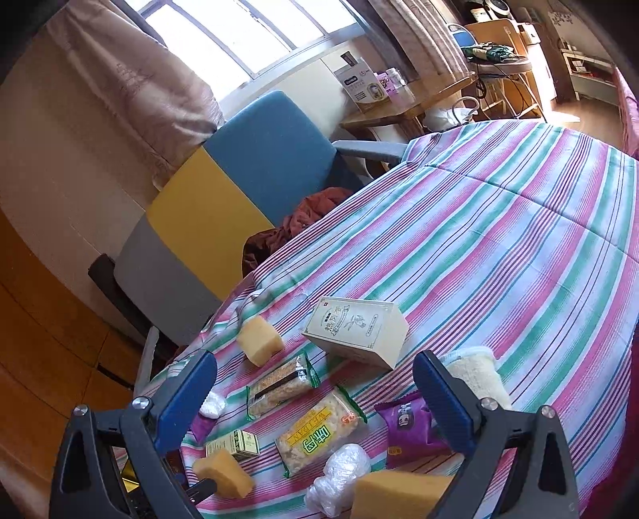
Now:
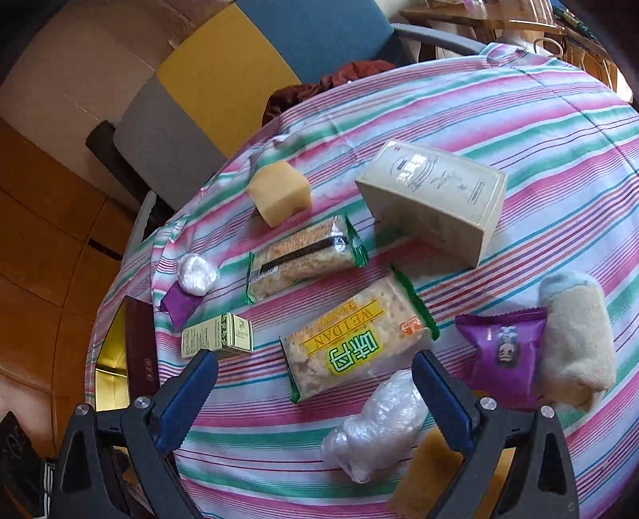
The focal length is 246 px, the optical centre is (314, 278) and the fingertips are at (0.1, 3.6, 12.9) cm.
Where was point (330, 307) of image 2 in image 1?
[300, 416]
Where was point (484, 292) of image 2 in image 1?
[400, 384]
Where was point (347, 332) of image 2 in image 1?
[311, 428]
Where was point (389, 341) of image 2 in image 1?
[337, 429]
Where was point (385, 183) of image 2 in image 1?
[319, 333]
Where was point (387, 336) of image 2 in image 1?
[335, 426]
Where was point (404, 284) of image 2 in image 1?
[344, 393]
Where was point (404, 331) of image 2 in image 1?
[344, 421]
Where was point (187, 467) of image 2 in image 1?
out of view
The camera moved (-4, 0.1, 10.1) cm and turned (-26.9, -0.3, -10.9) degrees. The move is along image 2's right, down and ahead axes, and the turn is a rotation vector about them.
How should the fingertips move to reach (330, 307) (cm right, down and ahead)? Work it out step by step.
Match in image 1: (300, 416)
Lens distortion: too large to triangulate
Depth ≈ 19.1 cm
Right of the camera = (x − centre x) × depth / focal length = (330 − 314) × 19.1 / 246 = 1.2 cm
Down from the camera = (y − centre y) × depth / focal length = (307 − 278) × 19.1 / 246 = 2.3 cm
Offset = (right, down, depth) − fingertips = (1.2, 2.3, 19.1) − (0.1, 3.6, 12.9) = (1.1, -1.3, 6.2) cm
Would closing now pinch that exact spot? no
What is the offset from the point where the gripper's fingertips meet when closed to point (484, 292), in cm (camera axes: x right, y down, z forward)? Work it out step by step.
Match in image 1: (400, 384)
Lens distortion: too large to triangulate
Depth ≈ 13.5 cm
Right of the camera ≈ 11.4 cm
Down from the camera ≈ 0.9 cm
Offset = (right, down, depth) − fingertips = (11.4, 0.9, 13.5) − (0.1, 3.6, 12.9) = (11.3, -2.7, 0.6) cm
Would closing now pinch that exact spot? no
